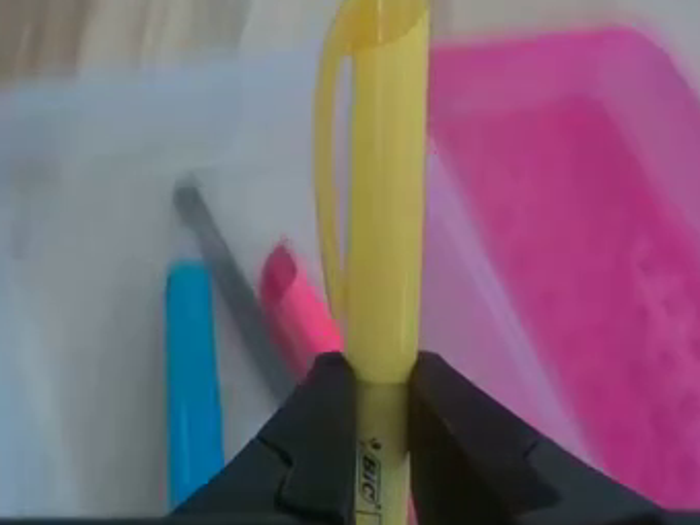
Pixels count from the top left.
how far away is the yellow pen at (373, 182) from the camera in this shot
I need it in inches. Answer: ~3.9 inches
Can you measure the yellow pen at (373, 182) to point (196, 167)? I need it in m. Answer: ~0.126 metres
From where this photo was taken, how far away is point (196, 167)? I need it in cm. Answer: ~21.1 centimetres
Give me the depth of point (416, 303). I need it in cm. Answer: ~10.7 centimetres
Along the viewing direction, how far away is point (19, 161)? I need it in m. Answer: ~0.199 metres
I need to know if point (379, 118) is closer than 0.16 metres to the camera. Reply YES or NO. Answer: YES
